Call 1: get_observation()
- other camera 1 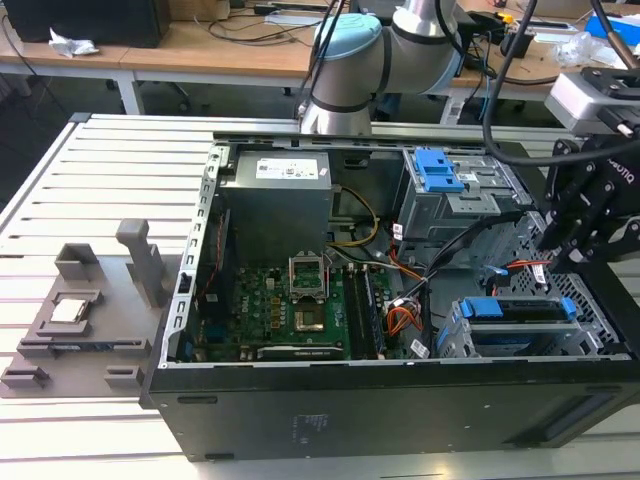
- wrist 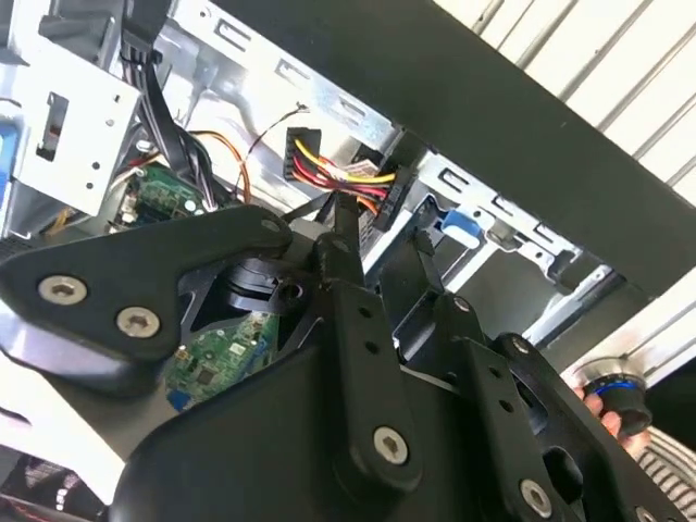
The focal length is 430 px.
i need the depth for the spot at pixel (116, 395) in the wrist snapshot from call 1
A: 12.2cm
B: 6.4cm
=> B: 6.4cm
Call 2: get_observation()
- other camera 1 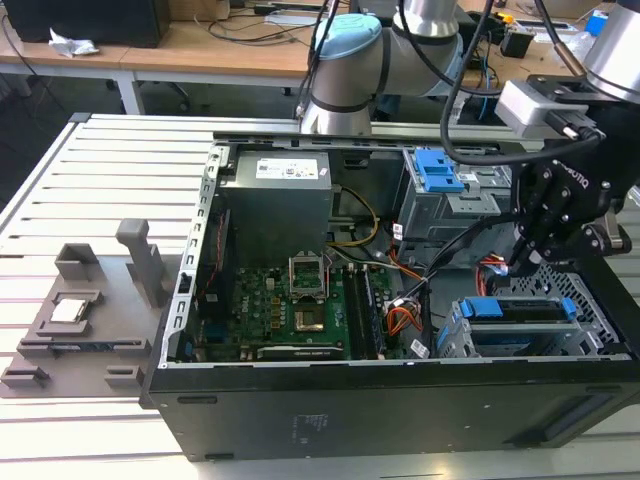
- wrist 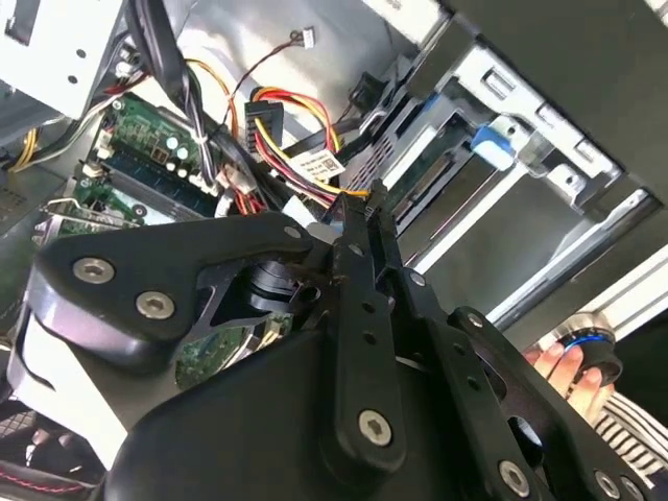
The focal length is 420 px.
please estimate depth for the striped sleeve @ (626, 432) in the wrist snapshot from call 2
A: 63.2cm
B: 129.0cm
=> A: 63.2cm
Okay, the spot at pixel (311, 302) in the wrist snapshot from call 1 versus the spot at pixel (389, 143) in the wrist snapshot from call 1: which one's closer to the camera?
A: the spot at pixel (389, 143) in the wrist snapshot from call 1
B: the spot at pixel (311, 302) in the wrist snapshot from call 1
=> B: the spot at pixel (311, 302) in the wrist snapshot from call 1
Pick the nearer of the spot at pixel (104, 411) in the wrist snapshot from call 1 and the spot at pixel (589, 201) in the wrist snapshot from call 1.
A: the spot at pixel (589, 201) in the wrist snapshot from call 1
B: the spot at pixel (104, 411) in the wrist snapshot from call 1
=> B: the spot at pixel (104, 411) in the wrist snapshot from call 1
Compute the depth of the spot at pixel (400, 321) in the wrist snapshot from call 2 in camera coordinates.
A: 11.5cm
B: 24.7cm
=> A: 11.5cm
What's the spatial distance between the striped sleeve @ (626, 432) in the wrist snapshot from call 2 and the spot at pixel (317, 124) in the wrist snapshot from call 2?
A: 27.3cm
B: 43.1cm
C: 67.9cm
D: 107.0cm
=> C: 67.9cm
